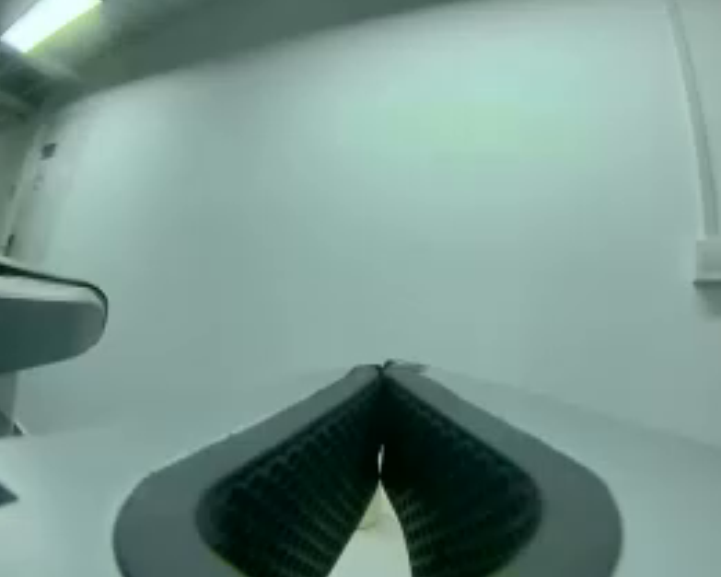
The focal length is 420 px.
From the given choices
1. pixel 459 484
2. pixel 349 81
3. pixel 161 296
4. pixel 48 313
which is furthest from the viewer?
pixel 161 296

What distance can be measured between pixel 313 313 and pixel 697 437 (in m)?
1.008

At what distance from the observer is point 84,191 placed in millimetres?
2143

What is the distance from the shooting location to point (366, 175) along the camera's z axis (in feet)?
4.107

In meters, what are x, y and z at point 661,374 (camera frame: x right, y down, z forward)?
(0.637, 0.224, 0.815)

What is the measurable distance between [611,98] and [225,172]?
4.563 ft

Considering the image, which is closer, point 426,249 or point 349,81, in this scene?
point 426,249

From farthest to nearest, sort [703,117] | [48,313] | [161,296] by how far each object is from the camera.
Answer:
[161,296]
[703,117]
[48,313]

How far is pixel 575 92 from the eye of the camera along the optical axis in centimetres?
96.3

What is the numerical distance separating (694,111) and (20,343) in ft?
4.119

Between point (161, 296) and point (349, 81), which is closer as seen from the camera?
point (349, 81)

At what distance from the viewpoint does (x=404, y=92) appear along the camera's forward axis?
1235 mm

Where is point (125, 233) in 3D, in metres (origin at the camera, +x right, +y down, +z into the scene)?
(-1.097, -0.204, 1.835)

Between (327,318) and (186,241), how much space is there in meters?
0.736

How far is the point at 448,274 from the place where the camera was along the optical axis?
1.082m

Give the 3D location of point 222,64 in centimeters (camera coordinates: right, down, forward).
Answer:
(-69.2, -103.3, 175.3)

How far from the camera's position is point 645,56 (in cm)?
87.2

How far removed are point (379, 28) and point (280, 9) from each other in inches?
25.87

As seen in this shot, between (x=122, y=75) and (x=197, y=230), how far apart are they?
1.605 metres

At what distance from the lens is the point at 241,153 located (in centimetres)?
154.7

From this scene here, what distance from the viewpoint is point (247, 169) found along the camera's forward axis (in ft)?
4.963

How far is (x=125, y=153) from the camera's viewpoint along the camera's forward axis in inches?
79.13

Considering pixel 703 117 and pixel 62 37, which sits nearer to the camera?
pixel 703 117
